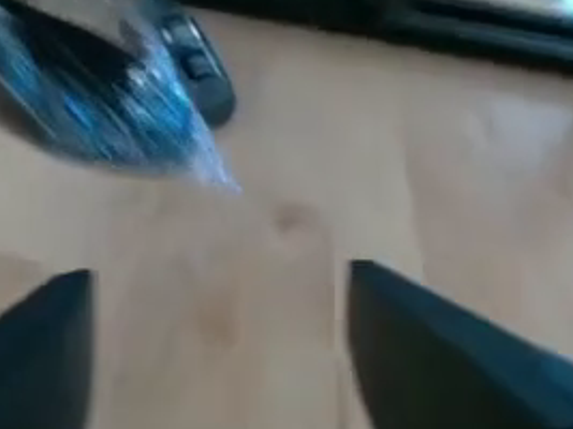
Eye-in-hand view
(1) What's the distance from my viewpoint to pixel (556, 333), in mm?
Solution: 371 mm
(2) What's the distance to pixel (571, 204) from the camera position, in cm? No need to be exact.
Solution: 45 cm
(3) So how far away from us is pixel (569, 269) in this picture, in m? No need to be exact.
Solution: 0.41 m
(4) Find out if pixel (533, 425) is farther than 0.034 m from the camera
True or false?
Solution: true
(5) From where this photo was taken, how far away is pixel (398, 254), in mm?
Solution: 385 mm
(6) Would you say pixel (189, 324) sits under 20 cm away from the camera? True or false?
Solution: false
